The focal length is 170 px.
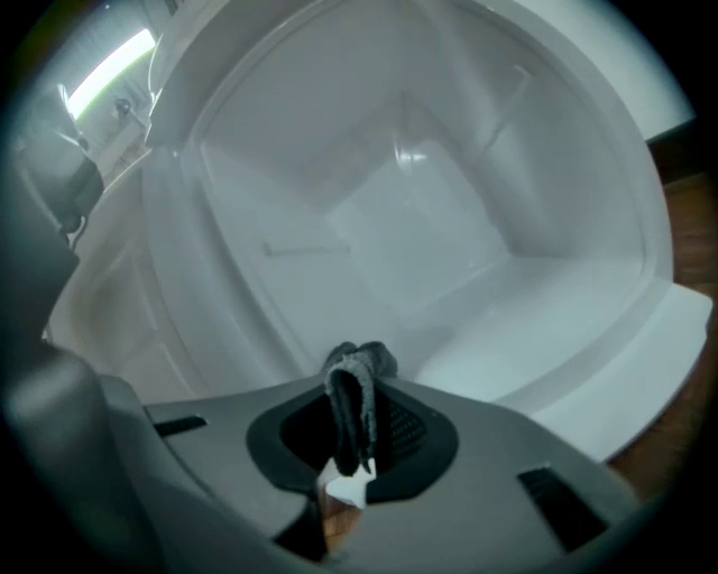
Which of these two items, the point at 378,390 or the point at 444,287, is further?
the point at 444,287

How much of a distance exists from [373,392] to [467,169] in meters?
0.257

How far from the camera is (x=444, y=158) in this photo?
173 millimetres

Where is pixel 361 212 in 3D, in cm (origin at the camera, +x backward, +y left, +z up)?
(-22.5, -0.4, 10.5)

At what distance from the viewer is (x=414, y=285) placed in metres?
0.227

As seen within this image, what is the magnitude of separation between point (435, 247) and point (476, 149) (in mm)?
131

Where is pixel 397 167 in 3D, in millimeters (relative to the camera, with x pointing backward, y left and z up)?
(-195, -52, 160)

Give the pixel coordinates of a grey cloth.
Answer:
[361, 362]

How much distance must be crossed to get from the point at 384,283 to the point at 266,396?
0.656 ft

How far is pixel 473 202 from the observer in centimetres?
17.7

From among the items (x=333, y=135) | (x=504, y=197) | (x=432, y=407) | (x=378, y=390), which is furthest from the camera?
(x=333, y=135)

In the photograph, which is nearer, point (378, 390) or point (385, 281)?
point (378, 390)

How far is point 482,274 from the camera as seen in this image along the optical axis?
0.191 m

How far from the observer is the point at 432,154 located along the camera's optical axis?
0.176 m

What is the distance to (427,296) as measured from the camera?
224 millimetres

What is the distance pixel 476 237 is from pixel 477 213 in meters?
0.030

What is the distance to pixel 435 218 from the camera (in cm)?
19.8

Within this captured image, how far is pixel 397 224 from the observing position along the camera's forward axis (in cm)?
21.5

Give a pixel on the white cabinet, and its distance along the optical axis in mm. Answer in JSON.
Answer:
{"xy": [426, 225], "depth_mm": 204}
